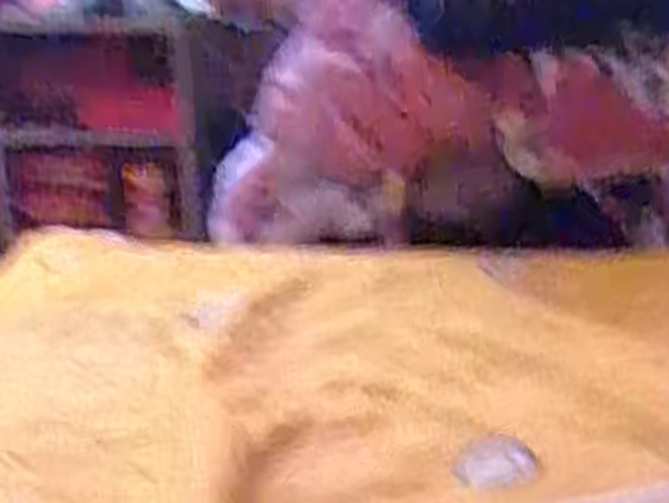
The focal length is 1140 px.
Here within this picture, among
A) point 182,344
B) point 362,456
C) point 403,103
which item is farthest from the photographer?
point 403,103

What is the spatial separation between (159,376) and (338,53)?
0.628m

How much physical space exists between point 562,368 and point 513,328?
10.0 centimetres

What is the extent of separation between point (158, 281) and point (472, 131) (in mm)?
537

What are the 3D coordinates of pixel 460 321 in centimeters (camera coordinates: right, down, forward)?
(13.2, 7.3, 118.4)

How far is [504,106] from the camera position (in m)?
1.619

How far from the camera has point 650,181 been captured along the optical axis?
1.688 meters

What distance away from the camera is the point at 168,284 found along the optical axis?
1.315 metres

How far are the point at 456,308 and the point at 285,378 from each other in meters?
0.246

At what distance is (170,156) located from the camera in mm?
2789

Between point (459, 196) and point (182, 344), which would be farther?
point (459, 196)

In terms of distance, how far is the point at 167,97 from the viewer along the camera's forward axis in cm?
259.2

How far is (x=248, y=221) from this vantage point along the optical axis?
1.862 m

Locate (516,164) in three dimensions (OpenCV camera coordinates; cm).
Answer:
(26.1, -12.3, 164.2)

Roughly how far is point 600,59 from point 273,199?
0.554 meters

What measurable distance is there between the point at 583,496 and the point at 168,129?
1.975 m

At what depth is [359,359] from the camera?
3.729 ft

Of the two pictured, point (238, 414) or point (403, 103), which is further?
point (403, 103)

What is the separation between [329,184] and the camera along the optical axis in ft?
5.523

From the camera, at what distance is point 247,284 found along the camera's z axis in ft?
4.313

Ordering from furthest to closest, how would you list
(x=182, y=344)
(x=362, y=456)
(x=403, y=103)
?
(x=403, y=103) → (x=182, y=344) → (x=362, y=456)

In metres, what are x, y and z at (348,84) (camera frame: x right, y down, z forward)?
(0.021, -0.228, 1.615)
